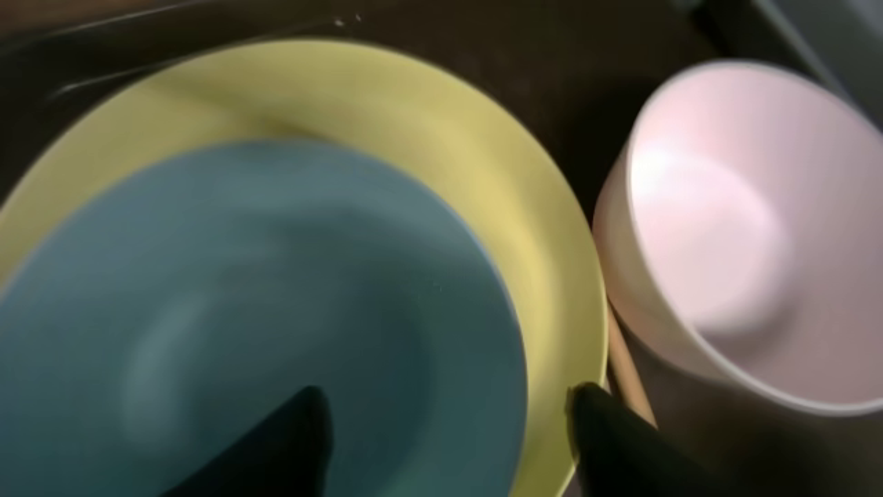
Operator: If you want to line up with the light blue bowl near (268, 271), is it a left or a right move? Use a full sentence.
Robot: To bring the tool in line with the light blue bowl near (268, 271), nudge it left.
Operator: how far forward along the gripper's pointing direction is the light blue bowl near (268, 271) relative to the finger tips
Measure in centimetres. No need to be exact. Use a full sentence.
Robot: Ignoring sideways offset, the light blue bowl near (268, 271) is ahead of the fingertips along the gripper's pointing direction by 6 cm.
